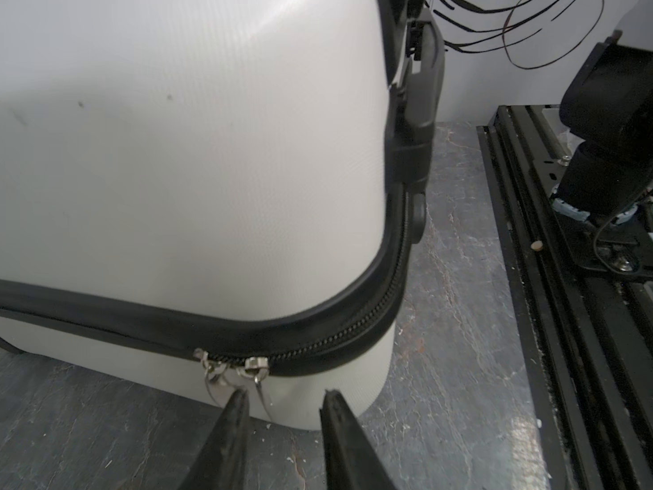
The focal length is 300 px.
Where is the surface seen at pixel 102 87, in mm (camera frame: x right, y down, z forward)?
(-51, -33, 61)

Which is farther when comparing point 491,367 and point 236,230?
point 491,367

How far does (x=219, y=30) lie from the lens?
61 millimetres

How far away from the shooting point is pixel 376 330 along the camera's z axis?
4.64 inches

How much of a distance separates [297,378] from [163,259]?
0.07 meters

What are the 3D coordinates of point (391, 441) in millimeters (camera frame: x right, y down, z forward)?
(45, 133, 224)

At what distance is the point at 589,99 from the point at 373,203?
0.29 m

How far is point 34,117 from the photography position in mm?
67

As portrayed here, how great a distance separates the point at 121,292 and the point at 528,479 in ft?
0.86

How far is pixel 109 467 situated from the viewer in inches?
8.21

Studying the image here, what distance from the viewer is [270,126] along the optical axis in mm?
68

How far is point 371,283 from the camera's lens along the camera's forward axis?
0.11 metres

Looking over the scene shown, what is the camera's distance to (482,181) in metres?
0.45

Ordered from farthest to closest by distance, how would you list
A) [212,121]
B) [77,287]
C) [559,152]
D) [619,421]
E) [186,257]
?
[559,152] → [619,421] → [77,287] → [186,257] → [212,121]

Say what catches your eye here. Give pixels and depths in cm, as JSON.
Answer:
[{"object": "shut zipper", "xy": [325, 340], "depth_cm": 10.7}, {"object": "suitcase", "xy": [141, 160], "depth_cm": 6.9}]

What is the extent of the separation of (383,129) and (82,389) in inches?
12.92

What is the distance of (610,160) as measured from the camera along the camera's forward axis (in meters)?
0.31

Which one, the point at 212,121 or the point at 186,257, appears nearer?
the point at 212,121
